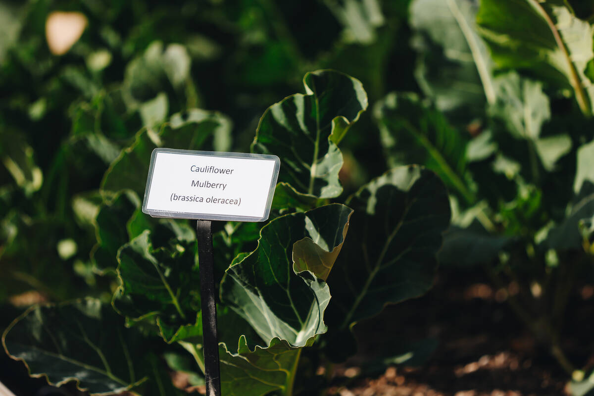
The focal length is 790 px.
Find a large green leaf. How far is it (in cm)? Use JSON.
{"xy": [389, 244], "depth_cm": 68.5}
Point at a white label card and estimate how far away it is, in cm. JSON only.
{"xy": [210, 185], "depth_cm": 60.3}
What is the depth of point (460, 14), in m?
0.881
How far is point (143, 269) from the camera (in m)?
0.649
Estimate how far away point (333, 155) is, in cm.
65.0
